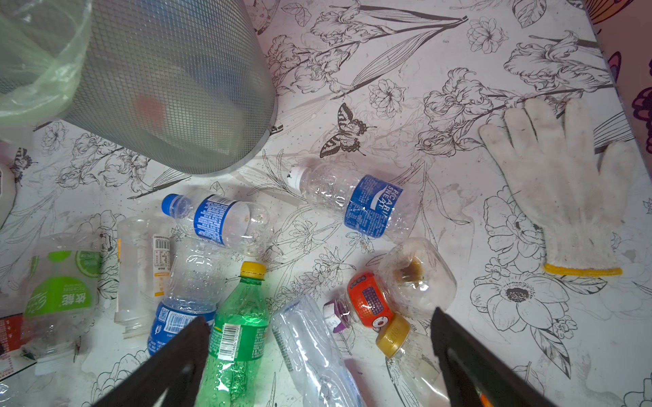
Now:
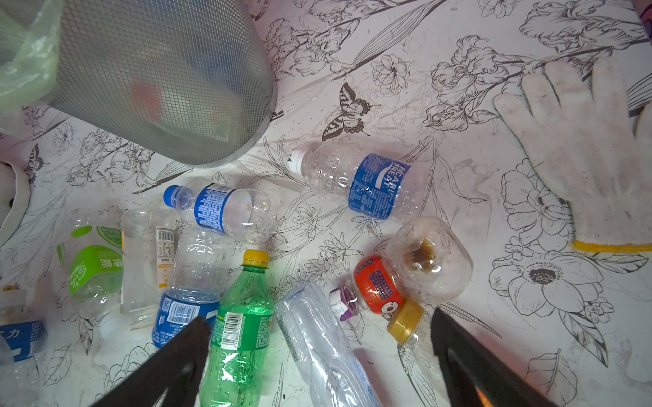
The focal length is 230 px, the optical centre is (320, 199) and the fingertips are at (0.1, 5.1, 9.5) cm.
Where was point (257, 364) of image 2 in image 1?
[252, 373]
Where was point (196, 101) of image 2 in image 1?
[200, 115]
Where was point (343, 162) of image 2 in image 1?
[340, 180]
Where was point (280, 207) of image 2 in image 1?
[277, 220]
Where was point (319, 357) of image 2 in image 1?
[312, 368]
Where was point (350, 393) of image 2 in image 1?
[340, 402]
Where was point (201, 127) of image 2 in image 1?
[202, 140]
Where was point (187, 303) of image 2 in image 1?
[185, 313]
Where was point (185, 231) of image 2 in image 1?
[184, 242]
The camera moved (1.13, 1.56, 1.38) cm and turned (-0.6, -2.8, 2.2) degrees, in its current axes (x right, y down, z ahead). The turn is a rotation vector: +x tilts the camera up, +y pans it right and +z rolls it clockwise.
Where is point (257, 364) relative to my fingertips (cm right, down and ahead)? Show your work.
Same point in image 1: (252, 373)
Lens distortion: small
Without the rotation = (252, 373) rotated by (0.6, 2.8, -2.2) degrees = (271, 369)
Disparity in x = 271 - 257 = 14 px
Pixels from centre = 271 - 320 = -49 px
Depth = (focal length * move right - pixels from centre * move ahead) / disparity = (230 * 1.13 - (-49) * 1.38) / 14 = (259.9 - (-67.62)) / 14 = 327.52 / 14 = 23.4 cm
Right of the camera ~ -6.3 cm
Down from the camera ~ 15.7 cm
Offset = (right, down, depth) - fingertips = (-6.3, 15.7, 23.4) - (0.1, 5.1, 9.5) = (-6.4, 10.6, 13.9) cm
If I closed now, would that point be between the fingertips? no
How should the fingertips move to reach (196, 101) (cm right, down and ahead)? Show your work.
Same point in image 1: (200, 115)
Lens distortion: small, but non-square pixels can throw off triangulation
Depth ~ 24.2 cm
Right of the camera ~ -13.0 cm
Down from the camera ~ -9.6 cm
Offset = (right, down, depth) - fingertips = (-13.0, -9.6, 24.2) - (0.1, 5.1, 9.5) = (-13.1, -14.7, 14.7) cm
If I closed now, would that point be between the fingertips? no
